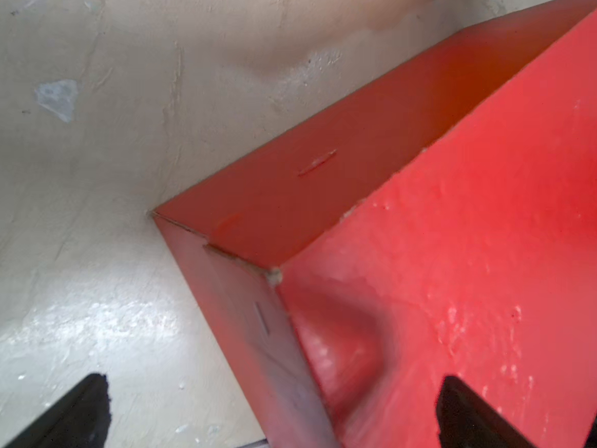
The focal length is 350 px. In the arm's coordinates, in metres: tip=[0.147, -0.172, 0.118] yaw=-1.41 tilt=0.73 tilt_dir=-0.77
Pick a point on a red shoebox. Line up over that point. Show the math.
Red shoebox: at (494, 272)
Spot straight below the gripper: (159, 290)
Error right in the image ≈ 0.100 m
Error up in the image ≈ 0.019 m
Image right, in the arm's axes = (cos(yaw), sin(yaw)) = (cos(-1.41), sin(-1.41)) = (0.160, -0.987)
Image up, in the arm's axes = (-sin(yaw), cos(yaw)) = (0.987, 0.160)
Move = error right · image right + error up · image up = 0.100 · (0.160, -0.987) + 0.019 · (0.987, 0.160) = (0.035, -0.096) m
Target = tip + move = (0.147, -0.172) + (0.035, -0.096) = (0.182, -0.268) m
Length of the move = √(0.035² + (-0.096)²) = 0.102 m
Already lined up (within 0.02 m)? 0.102 ≥ 0.02, so no
